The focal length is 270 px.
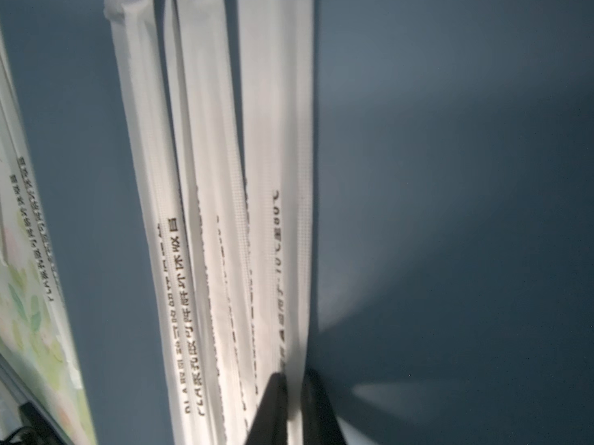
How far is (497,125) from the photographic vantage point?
60 mm

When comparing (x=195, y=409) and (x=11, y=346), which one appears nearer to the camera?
(x=195, y=409)

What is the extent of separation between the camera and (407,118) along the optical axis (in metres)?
0.067

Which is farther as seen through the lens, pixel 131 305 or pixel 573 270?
pixel 131 305

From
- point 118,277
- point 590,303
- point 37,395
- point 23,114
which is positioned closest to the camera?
point 590,303

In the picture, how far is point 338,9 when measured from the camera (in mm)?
68

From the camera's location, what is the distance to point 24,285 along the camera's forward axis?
254 mm

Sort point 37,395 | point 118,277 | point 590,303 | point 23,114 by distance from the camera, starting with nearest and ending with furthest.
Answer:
point 590,303, point 23,114, point 118,277, point 37,395

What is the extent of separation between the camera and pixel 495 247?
6.4 centimetres

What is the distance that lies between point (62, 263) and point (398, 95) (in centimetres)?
12.1

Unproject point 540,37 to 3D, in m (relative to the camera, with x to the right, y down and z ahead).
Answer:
(0.046, -0.033, 0.054)

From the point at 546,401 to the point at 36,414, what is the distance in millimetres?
472

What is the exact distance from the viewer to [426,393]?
7.6 cm

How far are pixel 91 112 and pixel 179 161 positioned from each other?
37 millimetres

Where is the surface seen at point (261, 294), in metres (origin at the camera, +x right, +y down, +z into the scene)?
(-0.012, 0.022, 0.090)

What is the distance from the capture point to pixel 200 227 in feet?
0.332

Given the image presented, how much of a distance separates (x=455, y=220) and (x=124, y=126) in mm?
119

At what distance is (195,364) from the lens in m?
0.118

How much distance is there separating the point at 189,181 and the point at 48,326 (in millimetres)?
257

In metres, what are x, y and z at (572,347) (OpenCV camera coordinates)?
(0.058, 0.025, 0.060)

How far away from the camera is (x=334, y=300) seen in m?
0.083

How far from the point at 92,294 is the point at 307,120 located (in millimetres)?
102
